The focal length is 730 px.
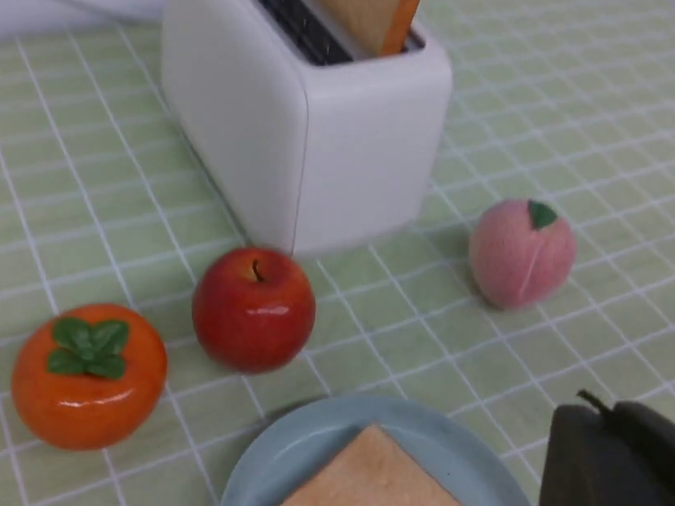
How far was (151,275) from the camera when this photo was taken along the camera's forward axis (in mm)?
518

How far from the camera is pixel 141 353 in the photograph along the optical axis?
0.409 metres

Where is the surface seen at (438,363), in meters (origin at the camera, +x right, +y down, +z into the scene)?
(0.071, 0.077, 0.514)

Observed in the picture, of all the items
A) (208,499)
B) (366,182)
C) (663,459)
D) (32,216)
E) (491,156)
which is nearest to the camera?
(663,459)

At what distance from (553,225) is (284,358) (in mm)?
216

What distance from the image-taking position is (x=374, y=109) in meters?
0.450

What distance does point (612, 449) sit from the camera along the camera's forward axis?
10.1 centimetres

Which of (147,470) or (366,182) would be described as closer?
(147,470)

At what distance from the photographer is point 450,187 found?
0.653 meters

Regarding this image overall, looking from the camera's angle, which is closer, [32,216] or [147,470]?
[147,470]

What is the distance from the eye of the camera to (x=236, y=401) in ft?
1.510

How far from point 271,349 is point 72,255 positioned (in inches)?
6.83

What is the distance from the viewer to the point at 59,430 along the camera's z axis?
0.383m

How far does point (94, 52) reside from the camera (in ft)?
2.259

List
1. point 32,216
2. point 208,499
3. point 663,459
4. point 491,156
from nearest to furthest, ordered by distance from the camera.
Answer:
1. point 663,459
2. point 208,499
3. point 32,216
4. point 491,156

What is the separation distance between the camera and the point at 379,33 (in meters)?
0.473

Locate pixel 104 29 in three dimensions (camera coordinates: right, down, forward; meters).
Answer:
(-0.227, -0.218, 0.720)

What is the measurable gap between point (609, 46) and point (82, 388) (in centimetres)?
75.2

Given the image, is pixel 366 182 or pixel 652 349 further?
pixel 652 349

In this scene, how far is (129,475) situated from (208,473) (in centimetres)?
4.4

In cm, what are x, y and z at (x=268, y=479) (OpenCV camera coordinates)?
(-4.0, 13.1, 42.1)

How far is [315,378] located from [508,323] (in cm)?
16.0

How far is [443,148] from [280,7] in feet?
0.817
